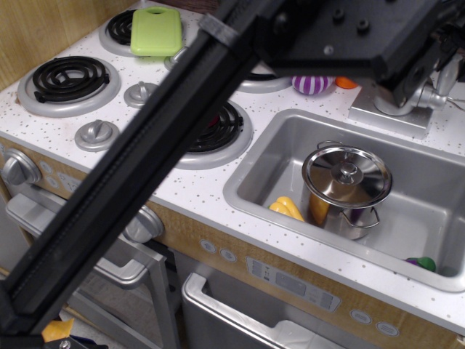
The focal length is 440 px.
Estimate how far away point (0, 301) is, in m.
0.193
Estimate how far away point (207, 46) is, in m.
0.181
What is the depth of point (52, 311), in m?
0.197
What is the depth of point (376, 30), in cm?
16.8
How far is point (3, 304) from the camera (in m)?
0.191
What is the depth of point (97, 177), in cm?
18.8
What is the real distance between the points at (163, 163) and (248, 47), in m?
0.060
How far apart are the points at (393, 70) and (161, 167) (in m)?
0.107
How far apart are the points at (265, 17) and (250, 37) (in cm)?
1.0
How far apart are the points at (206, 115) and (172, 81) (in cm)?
2.0
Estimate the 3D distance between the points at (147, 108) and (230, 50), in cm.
4.2
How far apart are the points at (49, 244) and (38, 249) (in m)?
0.006
